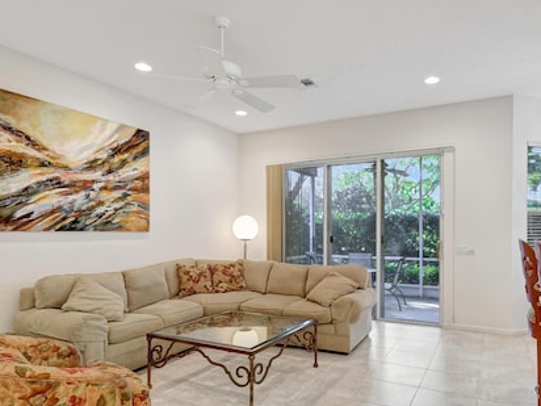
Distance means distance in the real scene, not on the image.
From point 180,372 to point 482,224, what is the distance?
146 inches

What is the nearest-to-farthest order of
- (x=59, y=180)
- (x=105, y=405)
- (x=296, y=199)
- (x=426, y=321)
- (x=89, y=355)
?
(x=105, y=405) → (x=89, y=355) → (x=59, y=180) → (x=426, y=321) → (x=296, y=199)

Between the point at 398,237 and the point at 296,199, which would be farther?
the point at 296,199

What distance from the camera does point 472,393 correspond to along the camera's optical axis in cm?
269

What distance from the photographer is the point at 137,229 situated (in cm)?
456

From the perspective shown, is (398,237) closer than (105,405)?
No

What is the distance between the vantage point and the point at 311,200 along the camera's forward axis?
5.82m

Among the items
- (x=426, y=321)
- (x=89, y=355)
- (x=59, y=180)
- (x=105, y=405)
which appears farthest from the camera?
(x=426, y=321)

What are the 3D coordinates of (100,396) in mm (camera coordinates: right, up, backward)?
(-779, -900, -1818)

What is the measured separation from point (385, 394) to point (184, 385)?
1597mm

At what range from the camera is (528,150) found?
14.3 ft

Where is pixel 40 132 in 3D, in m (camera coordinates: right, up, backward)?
(-2.03, 0.62, -3.72)

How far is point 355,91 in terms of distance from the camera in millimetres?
4307

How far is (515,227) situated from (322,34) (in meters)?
3.13

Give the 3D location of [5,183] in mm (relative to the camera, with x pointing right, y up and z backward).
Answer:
(-2186, 151, -3481)

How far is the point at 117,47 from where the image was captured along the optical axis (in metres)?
3.50

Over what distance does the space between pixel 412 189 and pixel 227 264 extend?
8.65ft

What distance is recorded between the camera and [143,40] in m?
3.34

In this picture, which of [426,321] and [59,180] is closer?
[59,180]

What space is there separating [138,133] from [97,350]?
2.49 meters

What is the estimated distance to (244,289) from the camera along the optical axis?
4925 millimetres

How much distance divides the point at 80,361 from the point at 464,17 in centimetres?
346

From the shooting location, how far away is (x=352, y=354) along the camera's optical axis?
145 inches
